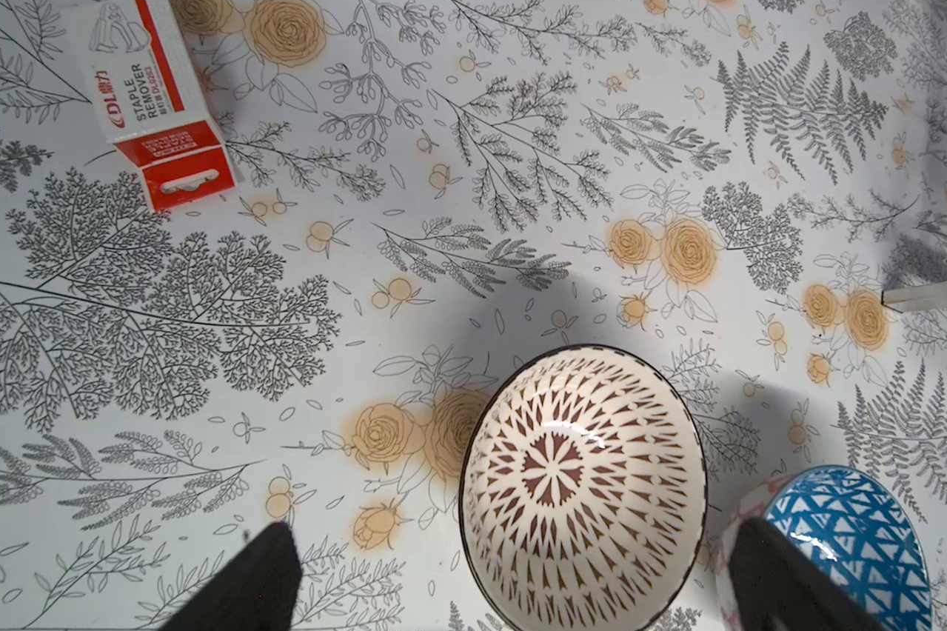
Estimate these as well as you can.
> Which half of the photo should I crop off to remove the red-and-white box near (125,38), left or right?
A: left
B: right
A
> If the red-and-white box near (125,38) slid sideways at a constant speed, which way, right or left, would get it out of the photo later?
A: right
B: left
A
